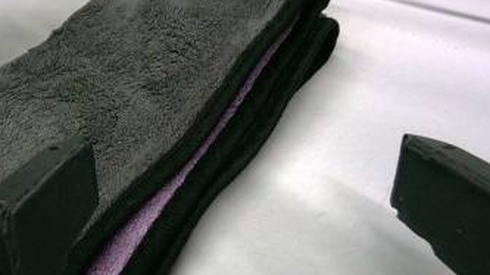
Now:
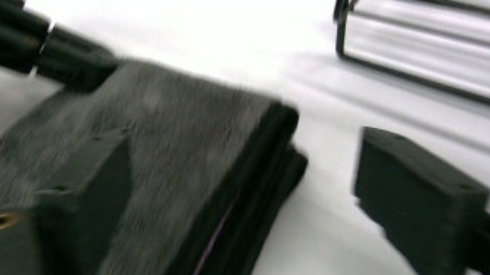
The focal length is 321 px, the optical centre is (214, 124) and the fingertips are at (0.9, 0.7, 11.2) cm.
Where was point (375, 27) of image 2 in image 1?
out of view
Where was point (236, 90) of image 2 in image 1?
out of view
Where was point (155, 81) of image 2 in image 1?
out of view
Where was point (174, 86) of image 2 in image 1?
out of view
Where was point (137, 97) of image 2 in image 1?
out of view
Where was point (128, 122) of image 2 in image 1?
[174, 10]
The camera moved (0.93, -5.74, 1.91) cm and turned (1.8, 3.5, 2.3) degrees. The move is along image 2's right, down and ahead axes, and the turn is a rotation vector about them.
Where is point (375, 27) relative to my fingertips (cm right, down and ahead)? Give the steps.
Same point in image 1: out of view, so can't triangulate
Depth ≈ 19.4 cm
Right of the camera ≈ 9.9 cm
Down from the camera ≈ -6.0 cm
From the fingertips = (right, down, depth) - fingertips = (9.9, -6.0, 19.4) - (0.9, 0.7, 11.2) = (9.0, -6.7, 8.2) cm
Is that point where the fingertips would close? no
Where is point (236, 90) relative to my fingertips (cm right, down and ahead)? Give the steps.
Same point in image 1: out of view, so can't triangulate
Depth ≈ 14.9 cm
Right of the camera = (x - centre x) · depth / focal length = (236 - 214) · 14.9 / 321 = 1.0 cm
Down from the camera = (y - centre y) · depth / focal length = (90 - 124) · 14.9 / 321 = -1.6 cm
From the fingertips = (right, down, depth) - fingertips = (1.0, -1.6, 14.9) - (0.9, 0.7, 11.2) = (0.1, -2.3, 3.7) cm
Is that point where the fingertips would close? no
